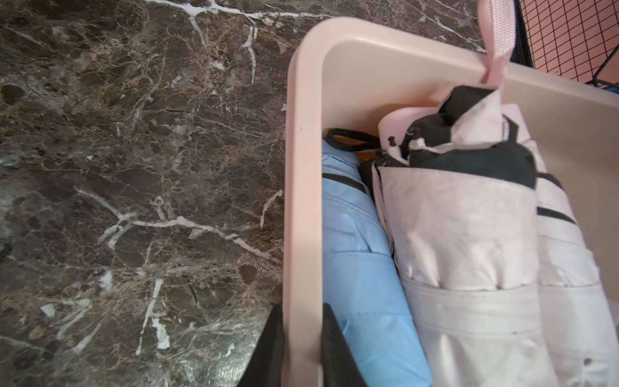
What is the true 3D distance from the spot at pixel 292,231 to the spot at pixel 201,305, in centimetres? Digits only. 16.6
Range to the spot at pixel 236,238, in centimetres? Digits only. 20.9
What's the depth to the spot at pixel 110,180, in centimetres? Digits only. 19.1
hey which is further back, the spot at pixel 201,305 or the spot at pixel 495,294 spot at pixel 201,305
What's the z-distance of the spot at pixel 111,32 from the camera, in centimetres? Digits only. 21.4
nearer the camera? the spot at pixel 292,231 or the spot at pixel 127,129 spot at pixel 292,231
